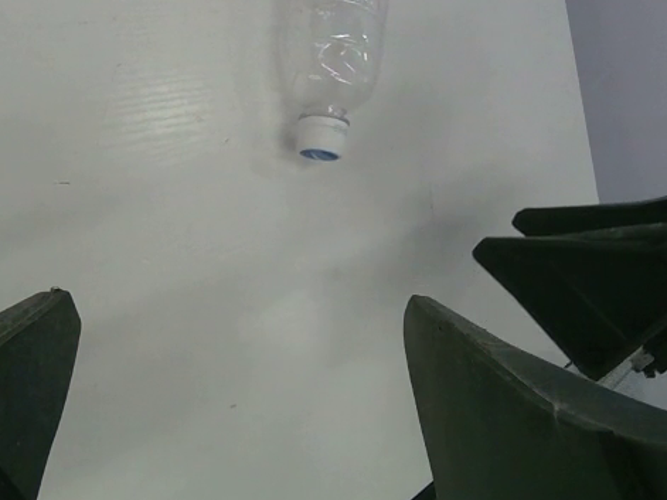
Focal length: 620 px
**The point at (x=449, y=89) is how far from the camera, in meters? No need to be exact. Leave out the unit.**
0.54

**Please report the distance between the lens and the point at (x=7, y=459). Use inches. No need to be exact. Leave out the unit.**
4

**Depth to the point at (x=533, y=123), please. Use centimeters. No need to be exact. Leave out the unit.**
64

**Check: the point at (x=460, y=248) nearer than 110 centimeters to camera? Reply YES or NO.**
YES.

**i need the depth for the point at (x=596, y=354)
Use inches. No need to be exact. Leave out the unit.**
12

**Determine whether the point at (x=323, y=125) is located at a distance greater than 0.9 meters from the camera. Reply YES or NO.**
NO.

